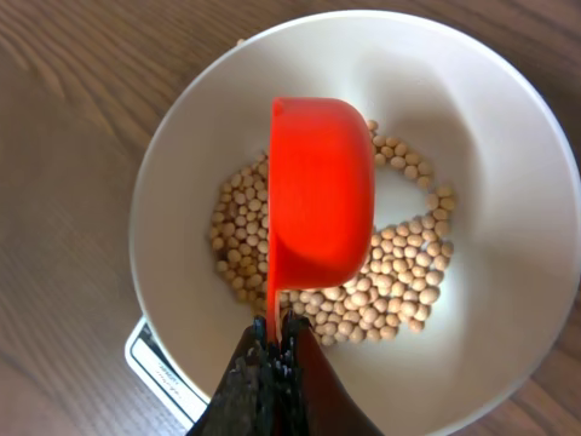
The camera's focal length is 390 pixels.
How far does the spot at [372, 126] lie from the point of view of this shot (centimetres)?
20.7 cm.
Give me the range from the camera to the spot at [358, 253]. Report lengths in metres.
0.100 m.
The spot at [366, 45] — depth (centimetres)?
16.8 cm.
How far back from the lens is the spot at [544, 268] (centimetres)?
13.6 cm.
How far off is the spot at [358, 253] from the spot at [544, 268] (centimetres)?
7.7 cm.
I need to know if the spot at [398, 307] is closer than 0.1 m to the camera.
No.
